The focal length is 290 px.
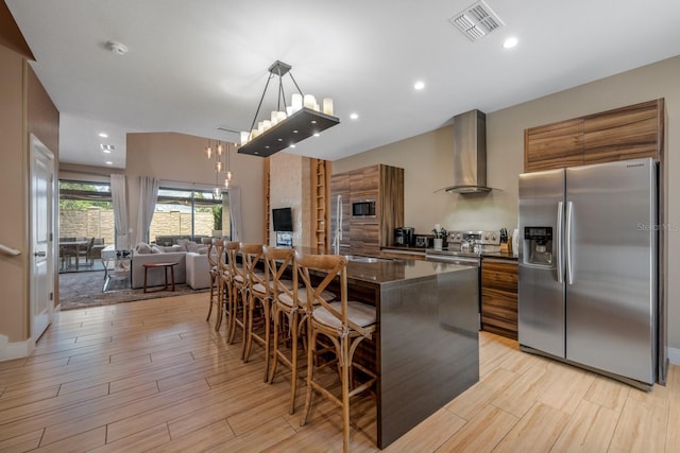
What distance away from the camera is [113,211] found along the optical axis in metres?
8.45

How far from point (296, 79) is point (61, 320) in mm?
4353

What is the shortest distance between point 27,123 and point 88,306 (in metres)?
2.94

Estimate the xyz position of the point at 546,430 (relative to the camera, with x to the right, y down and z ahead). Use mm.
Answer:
(1295, 1279, 1815)

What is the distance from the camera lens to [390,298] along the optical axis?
172 centimetres

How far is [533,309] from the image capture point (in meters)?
2.83

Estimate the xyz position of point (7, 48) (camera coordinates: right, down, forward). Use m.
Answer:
(-3.09, -1.66, 2.69)

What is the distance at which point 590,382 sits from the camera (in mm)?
2379

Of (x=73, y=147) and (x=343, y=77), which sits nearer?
(x=343, y=77)

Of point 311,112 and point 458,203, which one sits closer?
point 311,112

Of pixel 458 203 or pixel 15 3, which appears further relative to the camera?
pixel 458 203

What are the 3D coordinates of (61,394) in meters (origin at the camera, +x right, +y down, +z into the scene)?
(-2.10, 1.26, 2.18)

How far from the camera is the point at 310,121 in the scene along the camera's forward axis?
272 centimetres

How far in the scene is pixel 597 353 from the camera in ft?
8.05

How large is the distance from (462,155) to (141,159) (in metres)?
8.90

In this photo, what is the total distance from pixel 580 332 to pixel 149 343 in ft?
13.8

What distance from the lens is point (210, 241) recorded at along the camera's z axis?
4.13m

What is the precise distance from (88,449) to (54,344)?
2161mm

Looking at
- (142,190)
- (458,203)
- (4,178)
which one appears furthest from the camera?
(142,190)

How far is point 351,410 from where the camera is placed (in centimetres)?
200

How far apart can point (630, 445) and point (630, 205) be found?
169 centimetres

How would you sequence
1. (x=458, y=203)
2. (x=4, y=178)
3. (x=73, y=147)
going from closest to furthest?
1. (x=4, y=178)
2. (x=458, y=203)
3. (x=73, y=147)

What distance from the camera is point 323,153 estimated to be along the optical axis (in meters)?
6.25
